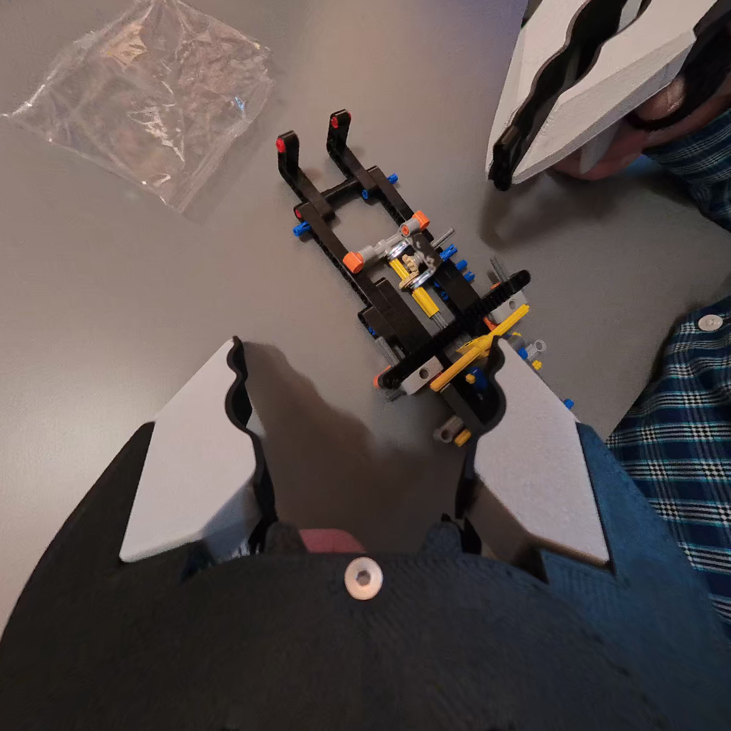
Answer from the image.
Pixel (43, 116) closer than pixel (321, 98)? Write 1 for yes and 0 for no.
1
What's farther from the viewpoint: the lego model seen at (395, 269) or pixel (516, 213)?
Pixel (516, 213).
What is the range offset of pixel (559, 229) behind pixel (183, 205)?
5.5 centimeters.
